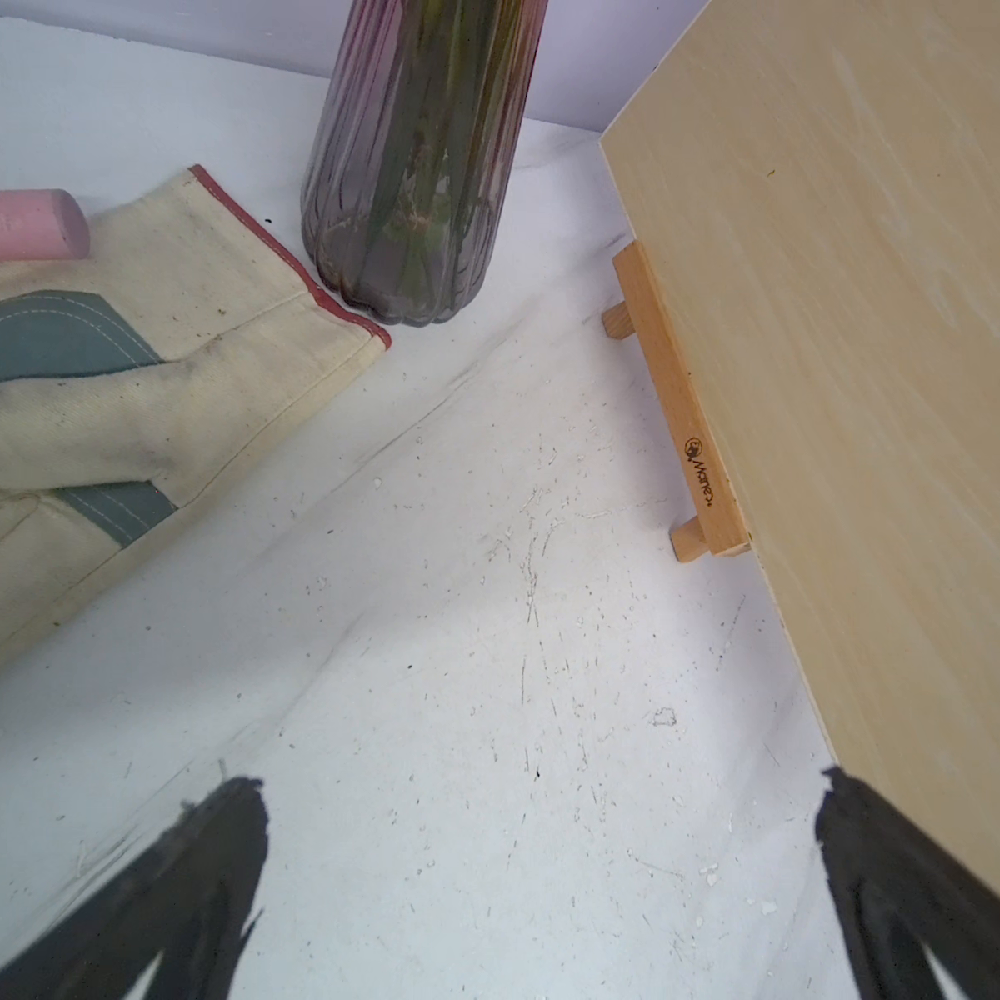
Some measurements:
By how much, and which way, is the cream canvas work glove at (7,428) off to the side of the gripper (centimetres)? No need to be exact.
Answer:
Left: 20 centimetres.
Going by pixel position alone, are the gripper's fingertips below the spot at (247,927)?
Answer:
No.
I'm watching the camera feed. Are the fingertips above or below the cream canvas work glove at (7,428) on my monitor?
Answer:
Below.
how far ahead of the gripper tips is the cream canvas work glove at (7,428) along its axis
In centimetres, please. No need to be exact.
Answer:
13 centimetres.
